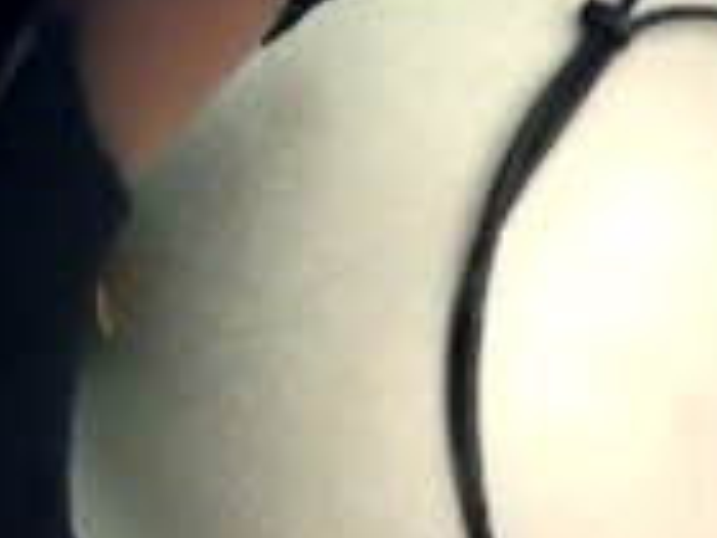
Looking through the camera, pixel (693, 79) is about 3.8in away.
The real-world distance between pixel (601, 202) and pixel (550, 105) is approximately 1.2in.
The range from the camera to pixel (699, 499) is 3.9in.
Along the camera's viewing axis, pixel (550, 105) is 3.8in out.
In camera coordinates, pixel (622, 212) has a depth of 3.9in.
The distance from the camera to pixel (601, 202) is 4.0in.
